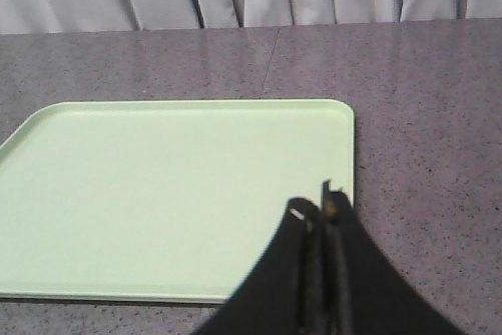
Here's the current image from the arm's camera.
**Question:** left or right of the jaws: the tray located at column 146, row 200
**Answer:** Left

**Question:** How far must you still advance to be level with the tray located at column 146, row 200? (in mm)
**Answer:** 296 mm

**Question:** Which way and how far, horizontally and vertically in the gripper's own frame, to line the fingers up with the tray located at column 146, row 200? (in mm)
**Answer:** Left by 155 mm, then down by 178 mm

